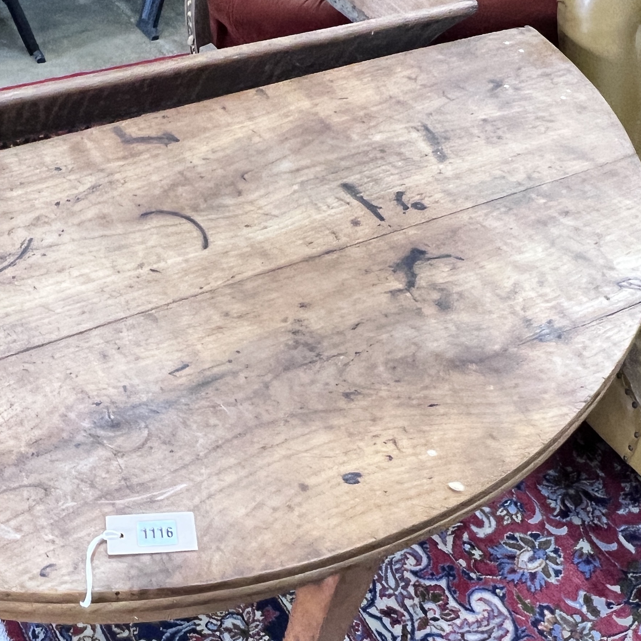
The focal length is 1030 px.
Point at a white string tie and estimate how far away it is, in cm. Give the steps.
Location: (92, 564)
Edge pixels: (82, 607), (105, 530)
Apparent span = √((105 - 82)² + (607 - 530)²) = 80 px
Actual span ≈ 6.0 cm
Depth = focal length × actual span / apparent span = 1030 × 6.0 / 80 = 77.2 cm
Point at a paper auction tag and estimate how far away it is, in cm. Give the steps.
Location: (151, 532)
Edge pixels: (106, 540), (193, 531)
Apparent span = √((193 - 106)² + (540 - 531)²) = 87 px
Actual span ≈ 6.7 cm
Depth = focal length × actual span / apparent span = 1030 × 6.7 / 87 = 79.3 cm
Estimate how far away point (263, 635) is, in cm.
141.4
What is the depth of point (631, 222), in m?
1.03
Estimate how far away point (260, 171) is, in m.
1.06
